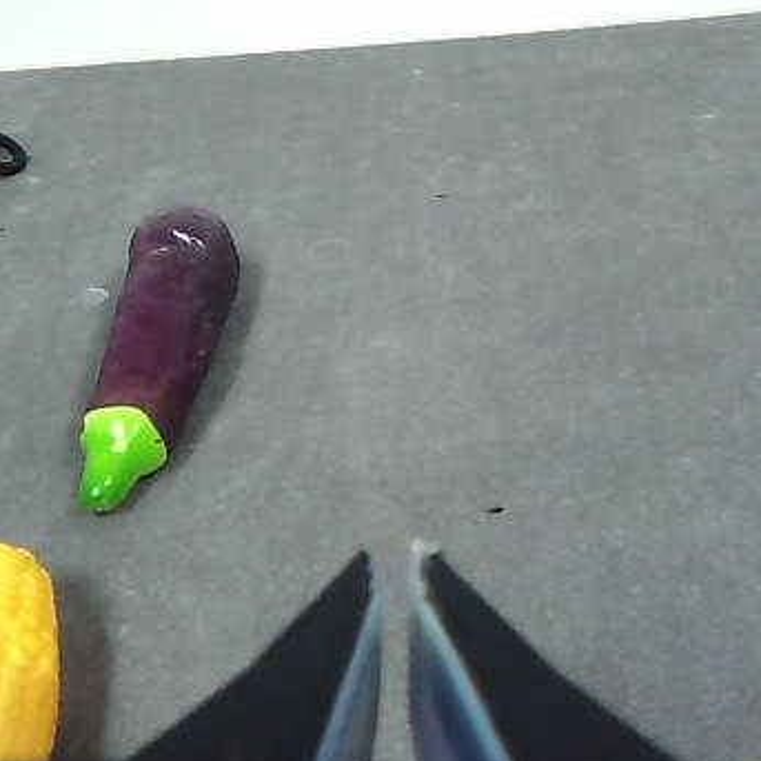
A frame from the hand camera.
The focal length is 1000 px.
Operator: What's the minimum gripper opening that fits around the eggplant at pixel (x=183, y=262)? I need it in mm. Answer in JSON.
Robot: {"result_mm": 35}
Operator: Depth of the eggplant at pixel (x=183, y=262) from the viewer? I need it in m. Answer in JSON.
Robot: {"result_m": 0.381}
